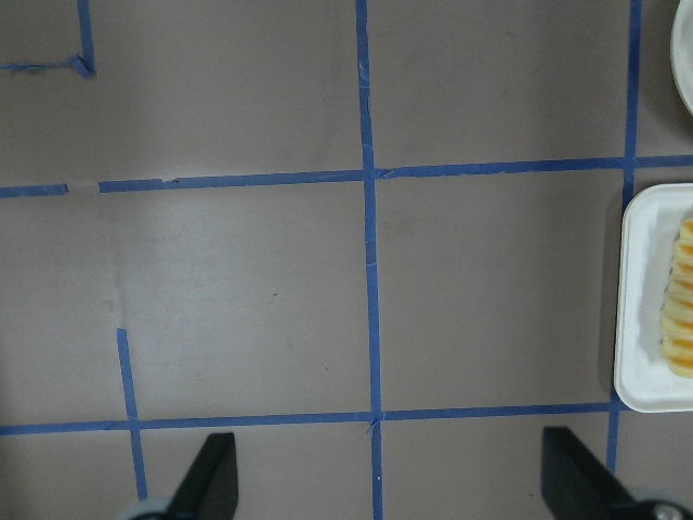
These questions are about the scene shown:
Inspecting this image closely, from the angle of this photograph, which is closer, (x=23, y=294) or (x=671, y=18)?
(x=671, y=18)

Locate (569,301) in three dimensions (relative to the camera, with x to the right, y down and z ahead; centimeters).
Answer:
(21.0, 4.0, 48.1)

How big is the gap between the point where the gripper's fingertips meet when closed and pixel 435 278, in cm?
32.9

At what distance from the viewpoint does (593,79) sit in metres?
0.445

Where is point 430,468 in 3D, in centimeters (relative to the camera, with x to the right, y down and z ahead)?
(8.3, 21.3, 51.4)

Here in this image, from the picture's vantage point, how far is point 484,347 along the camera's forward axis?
0.490 meters

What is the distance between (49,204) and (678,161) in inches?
22.85

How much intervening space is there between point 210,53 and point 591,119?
344mm

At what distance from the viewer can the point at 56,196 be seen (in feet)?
1.531

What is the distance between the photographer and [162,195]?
0.466 m

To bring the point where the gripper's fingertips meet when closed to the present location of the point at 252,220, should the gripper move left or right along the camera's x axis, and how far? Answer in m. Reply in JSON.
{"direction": "left", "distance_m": 0.101}

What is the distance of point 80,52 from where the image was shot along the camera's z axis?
444 millimetres

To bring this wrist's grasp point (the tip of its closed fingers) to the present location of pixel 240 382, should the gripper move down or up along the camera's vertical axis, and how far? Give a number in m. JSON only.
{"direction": "down", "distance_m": 0.064}

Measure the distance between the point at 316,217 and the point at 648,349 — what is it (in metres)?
0.344

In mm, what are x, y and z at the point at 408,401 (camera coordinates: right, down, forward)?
(60, 141, 501)

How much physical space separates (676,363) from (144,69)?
0.553 metres

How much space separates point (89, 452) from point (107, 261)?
203 mm

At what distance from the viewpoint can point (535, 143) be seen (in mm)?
455

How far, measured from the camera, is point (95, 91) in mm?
450

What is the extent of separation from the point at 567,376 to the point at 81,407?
0.485 metres

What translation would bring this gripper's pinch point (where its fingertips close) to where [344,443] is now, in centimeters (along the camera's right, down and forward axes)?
(-1.6, 12.8, 34.9)

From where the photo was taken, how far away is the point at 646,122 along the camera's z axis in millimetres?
451

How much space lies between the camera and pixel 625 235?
46.3cm

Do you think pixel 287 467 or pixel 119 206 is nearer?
pixel 119 206

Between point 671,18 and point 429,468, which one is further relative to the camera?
point 429,468
